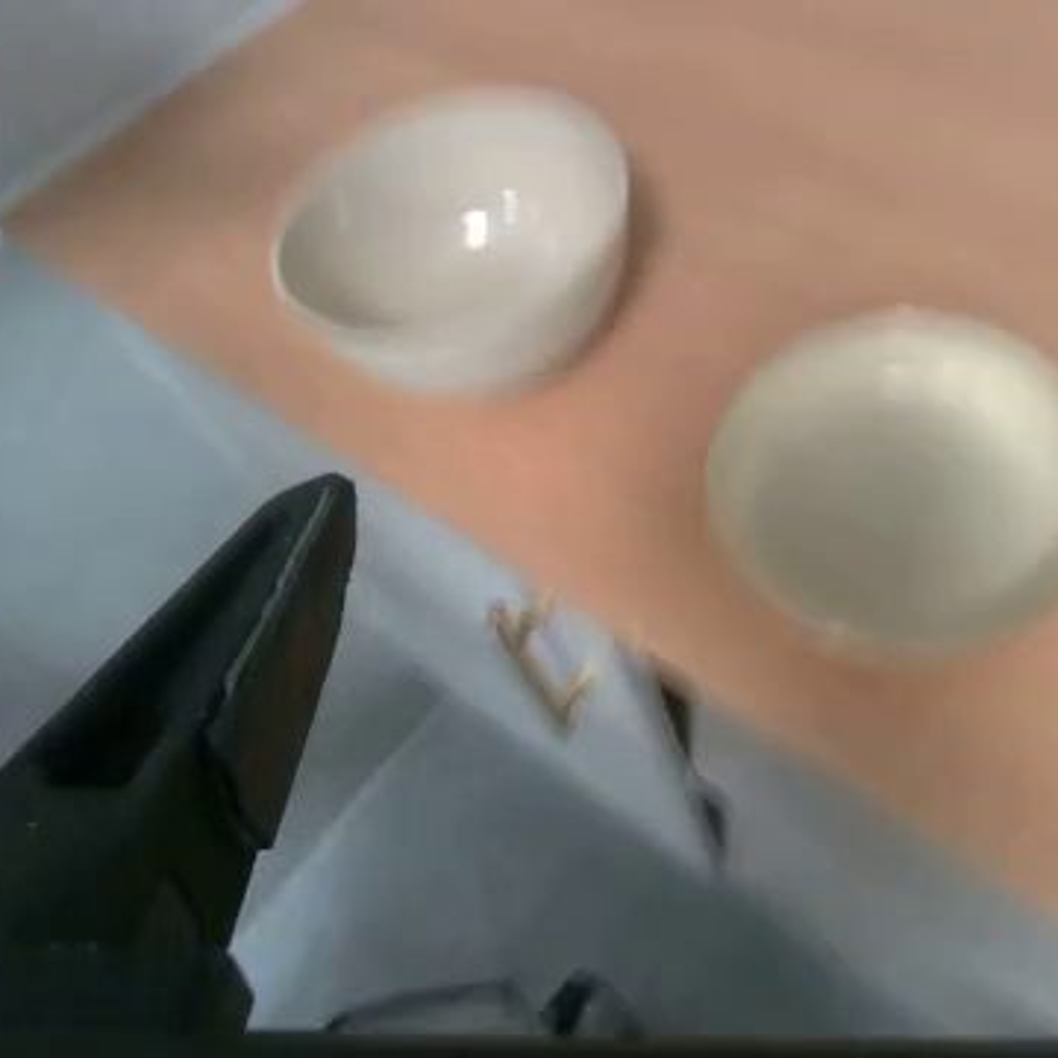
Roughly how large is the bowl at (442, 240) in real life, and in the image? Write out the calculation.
Physical size: about 14.9 cm
Edges: (274, 240), (624, 240)
Size in the image = 624 - 274 = 350 px
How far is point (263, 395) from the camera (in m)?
0.47
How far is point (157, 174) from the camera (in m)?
0.59
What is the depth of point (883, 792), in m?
0.32
